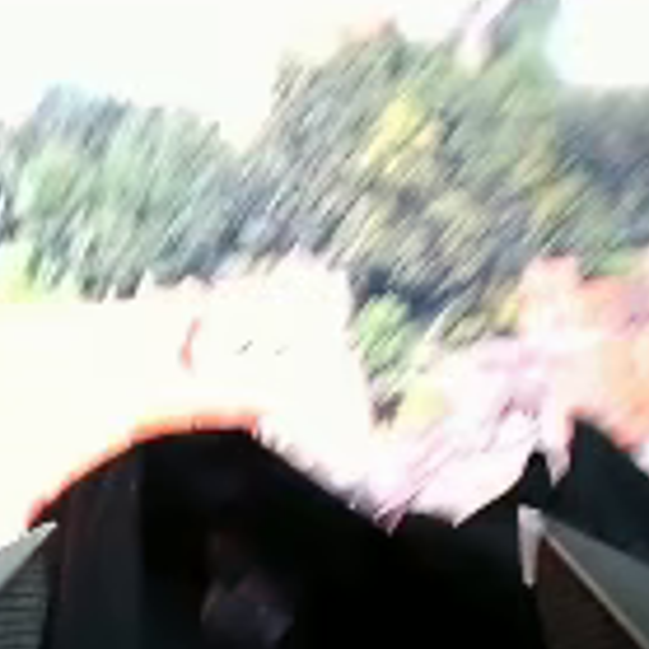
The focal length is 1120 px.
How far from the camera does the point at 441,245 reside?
556 millimetres

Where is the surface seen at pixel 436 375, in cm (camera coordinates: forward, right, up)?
(55.1, 5.4, -2.5)

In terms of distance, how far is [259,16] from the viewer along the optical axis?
0.510 metres

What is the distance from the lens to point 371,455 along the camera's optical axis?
1.734ft

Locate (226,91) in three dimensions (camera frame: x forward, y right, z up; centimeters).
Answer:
(50.0, -4.3, 10.3)

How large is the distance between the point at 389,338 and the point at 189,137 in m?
0.134

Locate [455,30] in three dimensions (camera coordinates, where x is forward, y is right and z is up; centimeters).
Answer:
(56.5, 6.4, 14.4)

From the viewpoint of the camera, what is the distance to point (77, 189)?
1.520 feet

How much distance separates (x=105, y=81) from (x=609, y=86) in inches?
11.22

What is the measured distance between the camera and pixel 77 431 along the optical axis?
457mm

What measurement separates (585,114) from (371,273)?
0.162 meters

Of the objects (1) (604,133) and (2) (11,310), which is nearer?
(2) (11,310)

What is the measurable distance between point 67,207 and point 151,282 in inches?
1.87

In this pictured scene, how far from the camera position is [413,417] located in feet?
1.778

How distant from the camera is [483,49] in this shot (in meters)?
0.574

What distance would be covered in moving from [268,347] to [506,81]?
0.193 metres

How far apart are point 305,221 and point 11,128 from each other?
13.9cm

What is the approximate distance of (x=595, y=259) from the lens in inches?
23.89

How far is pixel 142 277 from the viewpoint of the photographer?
47.7cm
